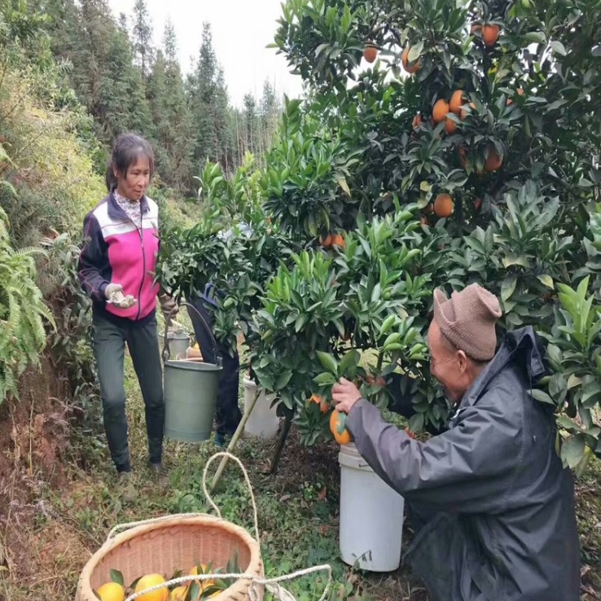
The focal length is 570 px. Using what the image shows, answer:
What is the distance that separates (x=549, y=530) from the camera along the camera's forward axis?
6.08ft

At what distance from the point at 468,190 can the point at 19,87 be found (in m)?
2.97

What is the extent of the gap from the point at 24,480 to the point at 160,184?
12.1 meters

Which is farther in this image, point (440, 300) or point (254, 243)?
point (254, 243)

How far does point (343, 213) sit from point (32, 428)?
1944mm

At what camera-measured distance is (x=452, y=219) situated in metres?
2.90

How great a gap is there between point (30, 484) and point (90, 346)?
101 cm

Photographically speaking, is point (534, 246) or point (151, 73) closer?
point (534, 246)

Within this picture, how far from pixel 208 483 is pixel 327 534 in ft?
2.48

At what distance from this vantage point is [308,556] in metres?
2.90

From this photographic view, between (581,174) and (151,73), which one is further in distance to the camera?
(151,73)

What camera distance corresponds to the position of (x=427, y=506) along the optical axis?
1959 mm

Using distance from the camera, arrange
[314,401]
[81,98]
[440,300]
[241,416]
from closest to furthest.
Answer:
[440,300] → [314,401] → [241,416] → [81,98]

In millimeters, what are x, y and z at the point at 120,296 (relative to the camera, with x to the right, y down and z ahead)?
(-918, -19, 2887)

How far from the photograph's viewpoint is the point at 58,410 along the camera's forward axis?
10.2ft

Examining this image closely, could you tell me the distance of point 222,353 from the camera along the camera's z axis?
12.8 feet

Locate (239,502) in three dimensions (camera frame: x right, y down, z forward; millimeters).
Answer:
(-348, 1160, 3243)

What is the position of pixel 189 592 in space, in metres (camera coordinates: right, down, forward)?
(-0.39, 1.03, 2.00)

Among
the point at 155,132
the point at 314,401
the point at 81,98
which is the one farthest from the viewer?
the point at 155,132

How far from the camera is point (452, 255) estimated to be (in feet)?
8.27

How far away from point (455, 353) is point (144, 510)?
197 cm

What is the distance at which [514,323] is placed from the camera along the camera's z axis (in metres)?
2.33

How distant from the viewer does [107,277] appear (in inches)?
122
